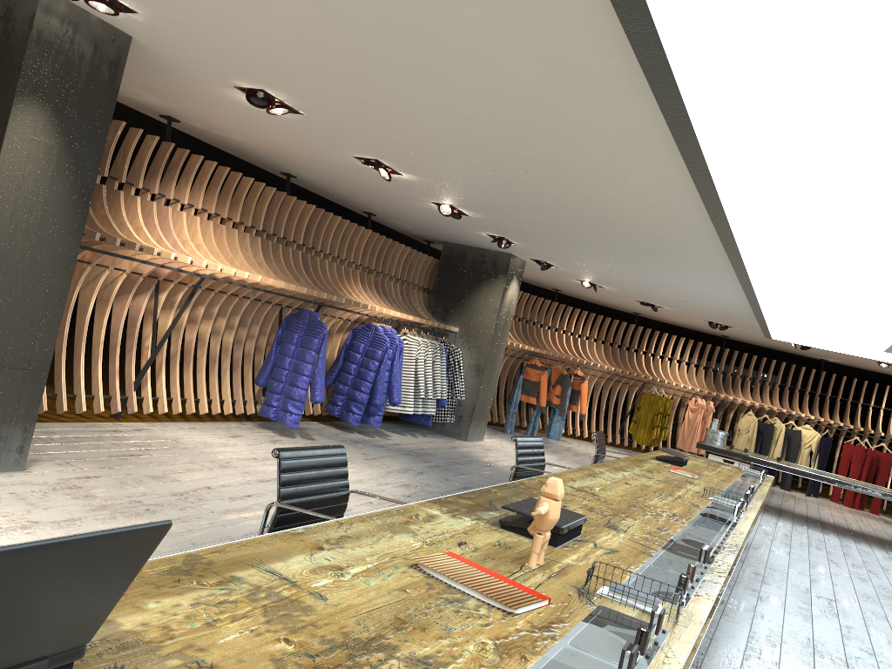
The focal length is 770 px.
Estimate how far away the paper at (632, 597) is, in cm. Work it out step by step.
Endpoints: (600, 587), (661, 607)
Actual size ≈ 20.4 cm
Size in pixels = √((661 - 600)² + (607 - 587)²) = 64 px
Distance from the camera = focal length × actual size / size in pixels = 770 × 20.4 / 64 = 245.4 cm
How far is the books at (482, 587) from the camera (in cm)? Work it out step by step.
Endpoints: (424, 556), (537, 608)
Actual size ≈ 36.0 cm
Size in pixels = √((537 - 424)² + (608 - 556)²) = 124 px
Distance from the camera = focal length × actual size / size in pixels = 770 × 36.0 / 124 = 223.5 cm
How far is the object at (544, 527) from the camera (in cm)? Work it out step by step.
Endpoints: (558, 478), (527, 566)
Actual size ≈ 31.3 cm
Size in pixels = √((558 - 527)² + (566 - 478)²) = 93 px
Distance from the camera = focal length × actual size / size in pixels = 770 × 31.3 / 93 = 259.2 cm
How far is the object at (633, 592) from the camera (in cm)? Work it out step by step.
Endpoints: (586, 571), (683, 605)
Actual size ≈ 32.5 cm
Size in pixels = √((683 - 586)² + (605 - 571)²) = 103 px
Distance from the camera = focal length × actual size / size in pixels = 770 × 32.5 / 103 = 243.0 cm
